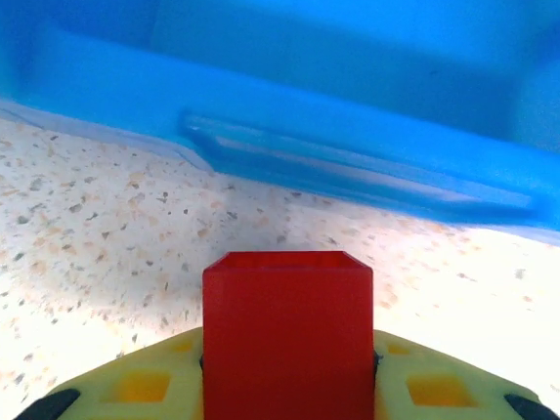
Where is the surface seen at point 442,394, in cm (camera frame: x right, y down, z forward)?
(2.7, 3.0, 6.2)

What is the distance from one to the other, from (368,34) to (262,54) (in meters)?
0.037

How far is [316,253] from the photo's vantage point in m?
0.099

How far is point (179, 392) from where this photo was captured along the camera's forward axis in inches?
2.47

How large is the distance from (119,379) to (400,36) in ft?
0.425

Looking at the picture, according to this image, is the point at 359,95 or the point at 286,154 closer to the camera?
the point at 286,154

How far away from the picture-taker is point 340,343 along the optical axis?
0.070 m

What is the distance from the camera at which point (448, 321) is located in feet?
0.427

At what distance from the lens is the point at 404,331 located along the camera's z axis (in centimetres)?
12.9

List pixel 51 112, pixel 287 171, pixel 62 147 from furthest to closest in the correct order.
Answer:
1. pixel 62 147
2. pixel 287 171
3. pixel 51 112

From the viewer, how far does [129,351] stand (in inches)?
4.72

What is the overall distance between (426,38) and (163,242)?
0.113 m

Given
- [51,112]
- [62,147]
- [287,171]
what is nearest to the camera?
[51,112]

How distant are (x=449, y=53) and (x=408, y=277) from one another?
0.079 metres

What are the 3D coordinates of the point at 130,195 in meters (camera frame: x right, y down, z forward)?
(-0.048, -0.005, 0.122)

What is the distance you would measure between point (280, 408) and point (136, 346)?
6.8cm

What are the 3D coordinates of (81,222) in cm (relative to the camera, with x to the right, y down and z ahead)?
(-6.3, 0.4, 12.0)

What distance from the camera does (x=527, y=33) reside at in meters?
0.133

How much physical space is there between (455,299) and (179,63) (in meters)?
0.116

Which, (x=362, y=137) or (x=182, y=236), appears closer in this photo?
(x=362, y=137)

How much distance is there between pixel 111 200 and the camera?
0.121m

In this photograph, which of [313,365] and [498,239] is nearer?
[313,365]

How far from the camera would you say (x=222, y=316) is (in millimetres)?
70
